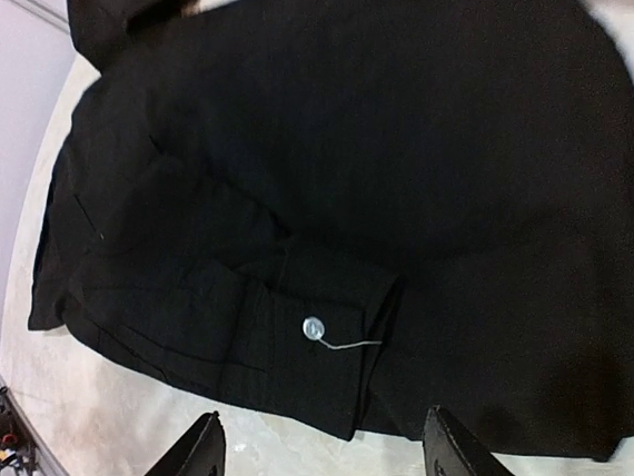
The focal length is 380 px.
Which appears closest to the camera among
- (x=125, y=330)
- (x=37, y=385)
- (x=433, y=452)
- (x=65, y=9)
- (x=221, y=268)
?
(x=433, y=452)

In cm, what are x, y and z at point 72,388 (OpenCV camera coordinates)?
(-27.4, 16.9, 34.2)

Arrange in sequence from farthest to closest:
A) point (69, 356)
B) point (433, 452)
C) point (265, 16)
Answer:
point (69, 356) > point (265, 16) > point (433, 452)

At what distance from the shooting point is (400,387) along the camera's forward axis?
0.170 m

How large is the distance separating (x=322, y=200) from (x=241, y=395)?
12.6 cm

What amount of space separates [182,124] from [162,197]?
0.292 ft

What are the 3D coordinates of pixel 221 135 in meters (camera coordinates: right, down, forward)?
(-0.075, -0.081, 0.286)

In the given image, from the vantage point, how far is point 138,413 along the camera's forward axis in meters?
0.274

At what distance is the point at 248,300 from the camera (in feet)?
0.705

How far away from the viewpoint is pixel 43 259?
1.385 ft

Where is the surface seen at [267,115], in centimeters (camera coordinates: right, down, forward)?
(-3.6, -9.0, 26.7)

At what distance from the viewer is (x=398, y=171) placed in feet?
0.666

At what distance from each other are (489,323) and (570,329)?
0.123 feet

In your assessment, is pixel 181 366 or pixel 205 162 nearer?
pixel 181 366

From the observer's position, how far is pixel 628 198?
0.429ft

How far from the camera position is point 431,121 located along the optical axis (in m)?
0.199

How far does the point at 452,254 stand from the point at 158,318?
0.663 feet

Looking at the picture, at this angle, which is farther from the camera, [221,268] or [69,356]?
[69,356]

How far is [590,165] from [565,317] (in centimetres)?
7.2

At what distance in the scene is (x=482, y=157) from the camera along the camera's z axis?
178mm

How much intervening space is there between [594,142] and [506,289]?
84 mm

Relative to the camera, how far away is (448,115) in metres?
0.194

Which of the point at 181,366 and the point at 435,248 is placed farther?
the point at 181,366
